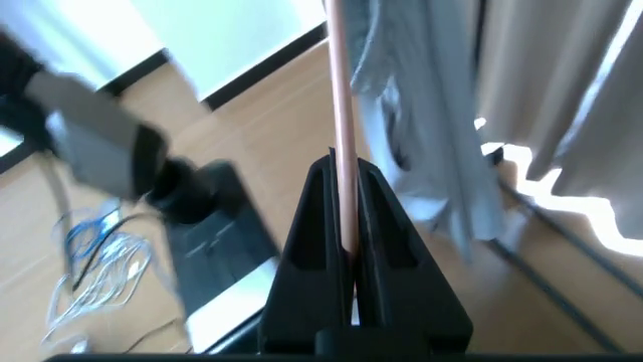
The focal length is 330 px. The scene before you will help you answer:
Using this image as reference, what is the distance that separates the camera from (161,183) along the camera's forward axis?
1.353 ft

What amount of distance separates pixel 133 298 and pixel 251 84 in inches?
50.59

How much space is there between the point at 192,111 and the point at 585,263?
2010mm

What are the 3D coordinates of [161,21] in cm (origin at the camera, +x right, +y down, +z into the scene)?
(-75.8, -77.0, 154.6)

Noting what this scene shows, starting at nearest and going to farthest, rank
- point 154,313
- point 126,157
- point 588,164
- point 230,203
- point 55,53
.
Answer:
point 126,157 < point 230,203 < point 588,164 < point 154,313 < point 55,53

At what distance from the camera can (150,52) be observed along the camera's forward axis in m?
2.349

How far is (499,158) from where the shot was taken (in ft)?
3.430

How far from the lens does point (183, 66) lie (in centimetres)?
175.5

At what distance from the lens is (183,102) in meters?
2.101

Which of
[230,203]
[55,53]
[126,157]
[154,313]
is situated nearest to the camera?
[126,157]

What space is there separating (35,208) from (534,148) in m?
2.643

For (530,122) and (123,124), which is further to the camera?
(530,122)

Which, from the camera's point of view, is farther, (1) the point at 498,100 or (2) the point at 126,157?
(1) the point at 498,100

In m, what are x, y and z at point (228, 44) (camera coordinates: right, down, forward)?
(-0.505, -0.767, 1.810)

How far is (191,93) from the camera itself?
2117 millimetres

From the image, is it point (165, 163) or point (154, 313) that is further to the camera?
point (154, 313)

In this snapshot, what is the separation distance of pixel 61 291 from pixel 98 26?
165.5cm

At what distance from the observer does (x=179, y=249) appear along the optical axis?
1.543 ft

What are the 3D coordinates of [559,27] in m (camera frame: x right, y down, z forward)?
(0.459, -0.292, 0.606)

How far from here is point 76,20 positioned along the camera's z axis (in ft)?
6.641

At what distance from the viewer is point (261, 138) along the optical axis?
5.458ft

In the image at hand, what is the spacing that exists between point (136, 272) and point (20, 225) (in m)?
1.167

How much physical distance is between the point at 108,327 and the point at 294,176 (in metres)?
1.004
